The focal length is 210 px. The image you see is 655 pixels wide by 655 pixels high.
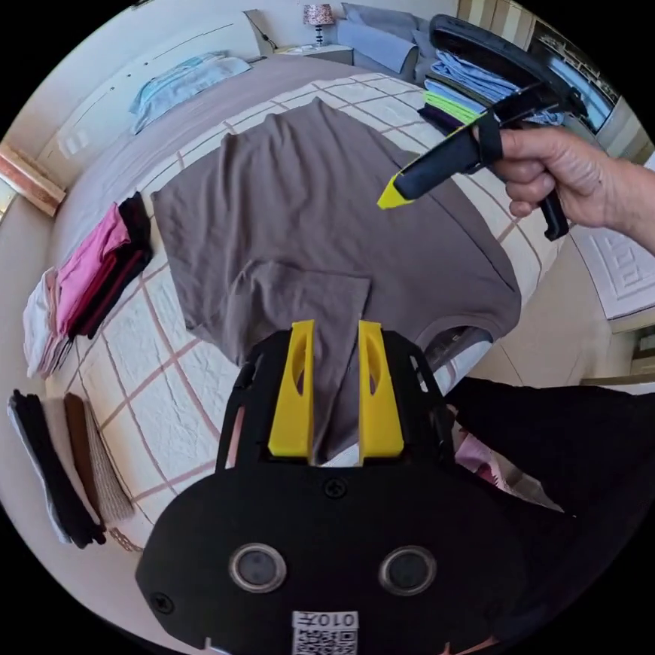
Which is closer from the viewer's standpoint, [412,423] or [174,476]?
[412,423]

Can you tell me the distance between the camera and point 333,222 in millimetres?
336

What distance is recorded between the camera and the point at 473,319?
11.47 inches

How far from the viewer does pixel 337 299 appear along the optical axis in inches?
12.27

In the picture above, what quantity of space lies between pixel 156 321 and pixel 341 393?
375mm

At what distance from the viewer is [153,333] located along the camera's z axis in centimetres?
33.3

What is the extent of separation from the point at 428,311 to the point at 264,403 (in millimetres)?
293

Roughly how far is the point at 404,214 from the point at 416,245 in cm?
6.5

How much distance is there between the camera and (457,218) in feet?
1.066

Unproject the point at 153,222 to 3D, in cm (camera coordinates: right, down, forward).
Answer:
(-43.4, -26.2, 37.8)

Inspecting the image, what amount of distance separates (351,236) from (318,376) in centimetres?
22.9

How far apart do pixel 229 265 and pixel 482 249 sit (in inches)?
18.17

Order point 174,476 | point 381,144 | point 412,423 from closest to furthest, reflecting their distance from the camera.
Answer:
1. point 412,423
2. point 174,476
3. point 381,144

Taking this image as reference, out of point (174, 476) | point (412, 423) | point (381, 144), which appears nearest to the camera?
point (412, 423)

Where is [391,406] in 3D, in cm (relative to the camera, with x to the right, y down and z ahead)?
(2.4, 3.0, 7.4)

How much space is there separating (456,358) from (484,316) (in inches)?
3.41

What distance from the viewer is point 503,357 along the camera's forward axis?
0.836 metres

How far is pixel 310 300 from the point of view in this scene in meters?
0.313

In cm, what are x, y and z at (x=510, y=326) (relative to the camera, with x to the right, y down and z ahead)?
(33.1, -0.1, 29.5)

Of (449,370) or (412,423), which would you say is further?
(449,370)

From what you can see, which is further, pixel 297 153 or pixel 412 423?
pixel 297 153

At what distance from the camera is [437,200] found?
0.333m

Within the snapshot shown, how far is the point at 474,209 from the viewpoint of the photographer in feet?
1.071
